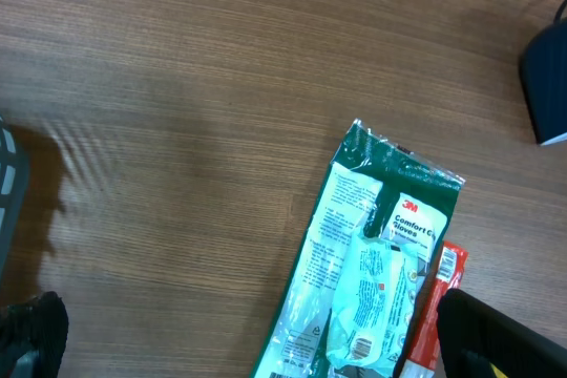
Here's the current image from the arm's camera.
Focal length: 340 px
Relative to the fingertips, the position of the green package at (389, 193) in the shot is higher.
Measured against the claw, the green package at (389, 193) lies right.
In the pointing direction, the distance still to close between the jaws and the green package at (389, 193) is 0.22 m.
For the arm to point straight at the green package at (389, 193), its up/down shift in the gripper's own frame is 0.07 m down.
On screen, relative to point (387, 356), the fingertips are higher.
